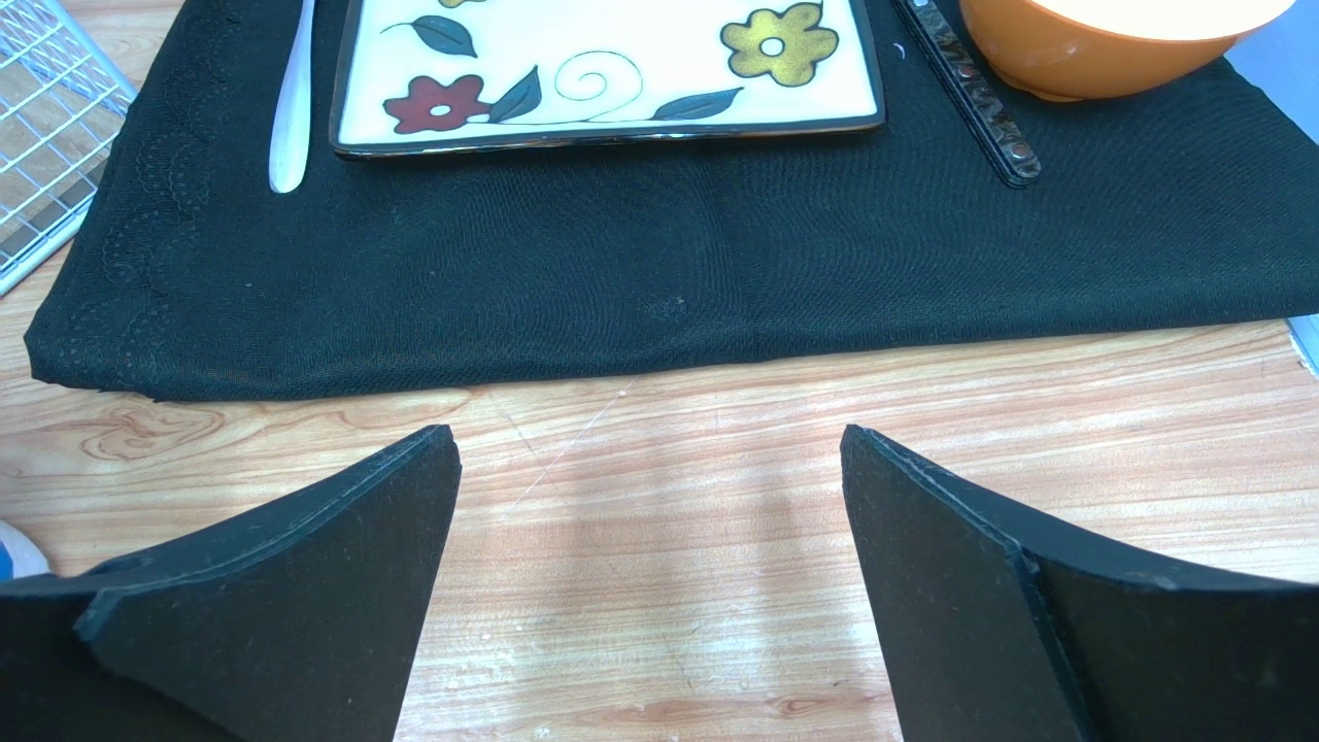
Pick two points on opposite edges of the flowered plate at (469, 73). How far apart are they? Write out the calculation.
Physical span ~ 21.2 cm
Edge pixels: (338, 78), (879, 78)
Apparent span = 879 - 338 = 541 px
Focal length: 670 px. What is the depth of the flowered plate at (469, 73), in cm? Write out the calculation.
Depth = focal length * physical span / apparent span = 670 * 21.2 / 541 = 26.3 cm
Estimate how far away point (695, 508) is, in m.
0.21
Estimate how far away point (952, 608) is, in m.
0.09
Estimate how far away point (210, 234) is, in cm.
23.9
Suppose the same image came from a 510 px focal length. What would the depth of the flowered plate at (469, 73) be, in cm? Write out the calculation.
Depth = focal length * physical span / apparent span = 510 * 21.2 / 541 = 20.0 cm
